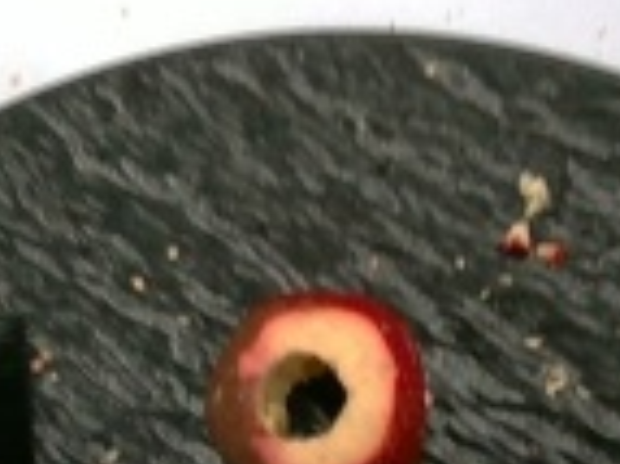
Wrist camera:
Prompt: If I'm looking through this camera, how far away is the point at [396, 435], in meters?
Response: 0.112

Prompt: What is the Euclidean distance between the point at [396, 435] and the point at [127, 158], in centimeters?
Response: 5.9

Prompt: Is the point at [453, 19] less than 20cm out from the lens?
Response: Yes.

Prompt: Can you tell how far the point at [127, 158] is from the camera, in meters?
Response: 0.141

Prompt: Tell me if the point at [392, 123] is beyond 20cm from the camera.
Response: No.

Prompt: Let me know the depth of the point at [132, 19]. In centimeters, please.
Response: 17.6

